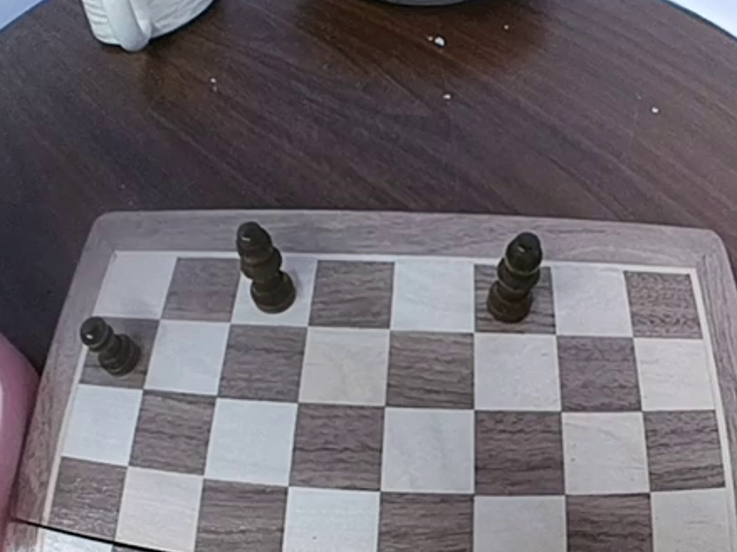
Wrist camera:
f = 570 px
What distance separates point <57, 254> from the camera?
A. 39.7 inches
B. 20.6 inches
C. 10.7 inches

C

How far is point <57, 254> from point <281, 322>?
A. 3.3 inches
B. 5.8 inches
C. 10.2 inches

B

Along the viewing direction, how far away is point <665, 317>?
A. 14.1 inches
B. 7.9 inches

B

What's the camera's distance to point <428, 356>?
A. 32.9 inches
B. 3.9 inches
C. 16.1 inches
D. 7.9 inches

D

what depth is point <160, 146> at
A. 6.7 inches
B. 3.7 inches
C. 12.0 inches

C

